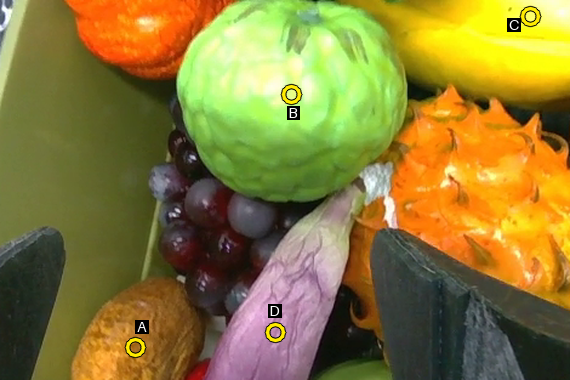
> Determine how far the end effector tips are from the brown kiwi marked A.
about 8.8 cm
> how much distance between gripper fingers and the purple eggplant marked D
about 5.1 cm
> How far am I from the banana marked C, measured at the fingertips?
about 14.1 cm
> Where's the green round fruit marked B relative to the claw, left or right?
right
